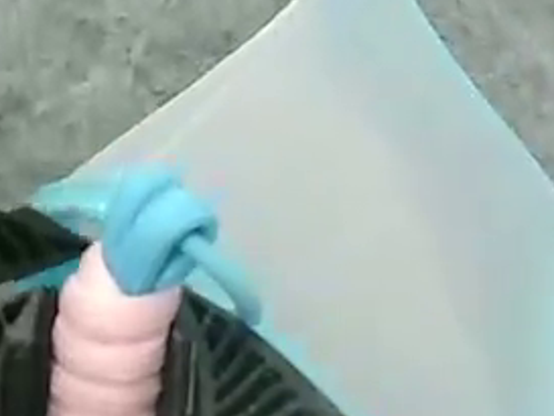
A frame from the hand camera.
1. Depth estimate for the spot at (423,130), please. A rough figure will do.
Close to 337 millimetres.
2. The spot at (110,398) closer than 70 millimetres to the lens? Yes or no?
no
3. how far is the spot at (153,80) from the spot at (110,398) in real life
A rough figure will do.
Approximately 198 millimetres.
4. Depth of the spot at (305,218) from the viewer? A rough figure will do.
Looks like 308 millimetres.
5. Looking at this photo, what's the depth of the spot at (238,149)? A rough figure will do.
Roughly 308 millimetres from the viewpoint.
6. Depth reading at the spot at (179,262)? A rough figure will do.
Looks like 120 millimetres.
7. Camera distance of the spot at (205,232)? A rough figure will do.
Around 119 millimetres.
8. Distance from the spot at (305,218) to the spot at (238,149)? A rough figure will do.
Looks like 32 millimetres.
